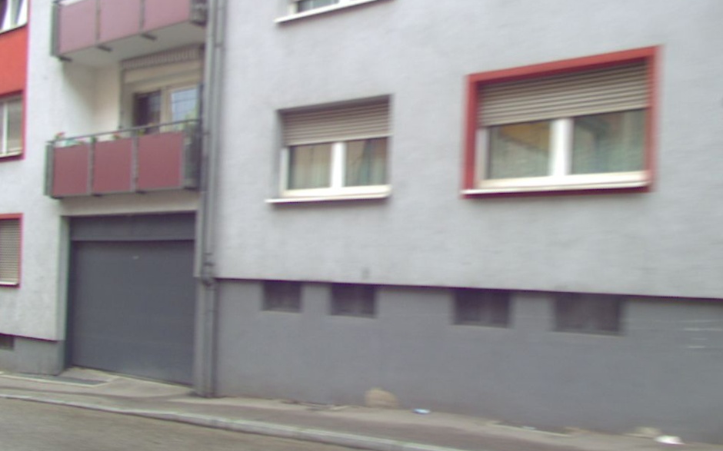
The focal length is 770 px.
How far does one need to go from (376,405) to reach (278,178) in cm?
387

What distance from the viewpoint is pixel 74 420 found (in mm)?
10785

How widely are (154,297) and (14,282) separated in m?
4.75

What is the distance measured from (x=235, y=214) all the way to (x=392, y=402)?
410cm

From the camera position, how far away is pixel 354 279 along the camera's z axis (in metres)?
10.9

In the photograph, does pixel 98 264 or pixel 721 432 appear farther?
pixel 98 264

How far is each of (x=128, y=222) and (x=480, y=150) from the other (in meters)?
7.42

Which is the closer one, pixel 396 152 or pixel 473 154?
pixel 473 154

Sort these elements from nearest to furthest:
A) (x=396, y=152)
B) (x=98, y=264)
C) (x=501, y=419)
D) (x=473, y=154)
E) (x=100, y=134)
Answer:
1. (x=501, y=419)
2. (x=473, y=154)
3. (x=396, y=152)
4. (x=98, y=264)
5. (x=100, y=134)

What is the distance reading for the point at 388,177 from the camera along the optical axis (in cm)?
1078

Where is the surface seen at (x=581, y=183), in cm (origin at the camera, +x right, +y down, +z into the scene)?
(263, -48, 932)

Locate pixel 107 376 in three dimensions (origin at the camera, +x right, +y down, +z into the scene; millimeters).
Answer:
(-5021, 2895, 14862)

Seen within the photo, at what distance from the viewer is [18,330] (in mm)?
16223

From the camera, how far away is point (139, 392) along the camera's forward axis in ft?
44.4

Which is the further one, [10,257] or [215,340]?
[10,257]

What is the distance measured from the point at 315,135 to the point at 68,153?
5895mm

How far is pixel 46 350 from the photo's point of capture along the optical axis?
51.2 feet

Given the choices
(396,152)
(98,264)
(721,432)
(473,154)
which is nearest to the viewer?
(721,432)

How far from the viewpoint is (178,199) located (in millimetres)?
13376

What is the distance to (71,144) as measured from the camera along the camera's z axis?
15.9 m

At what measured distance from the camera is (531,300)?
9370 millimetres

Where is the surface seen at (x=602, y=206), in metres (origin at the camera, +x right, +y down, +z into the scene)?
(2.75, -0.21, 8.86)

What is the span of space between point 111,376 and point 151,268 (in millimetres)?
2311
